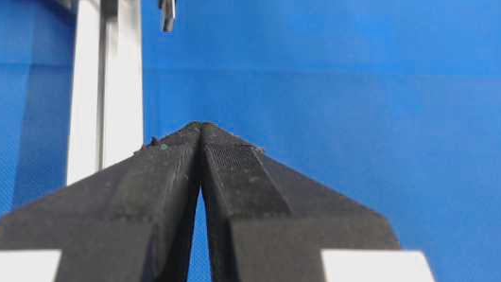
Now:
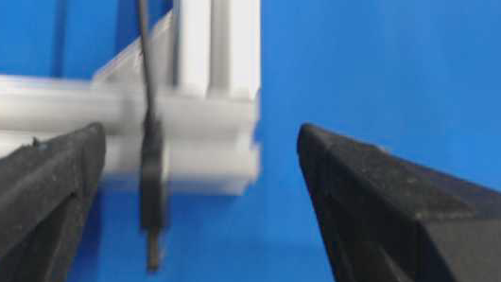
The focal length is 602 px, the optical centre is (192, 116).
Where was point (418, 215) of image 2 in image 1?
on the gripper
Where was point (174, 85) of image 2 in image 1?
out of view
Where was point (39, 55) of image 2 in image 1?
out of view
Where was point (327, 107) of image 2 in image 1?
out of view
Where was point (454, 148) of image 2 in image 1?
out of view
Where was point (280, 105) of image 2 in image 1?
out of view
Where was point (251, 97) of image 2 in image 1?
out of view
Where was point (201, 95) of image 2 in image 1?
out of view
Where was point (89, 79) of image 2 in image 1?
out of view
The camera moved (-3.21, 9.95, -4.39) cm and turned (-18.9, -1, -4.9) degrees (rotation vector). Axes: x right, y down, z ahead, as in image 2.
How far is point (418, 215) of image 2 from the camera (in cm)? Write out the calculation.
Match in image 1: it moves with the camera, so can't triangulate
Estimated depth ≈ 8.4 cm
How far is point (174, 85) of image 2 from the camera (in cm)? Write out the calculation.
Match in image 1: out of view, so can't triangulate
Estimated depth ≈ 22.6 cm
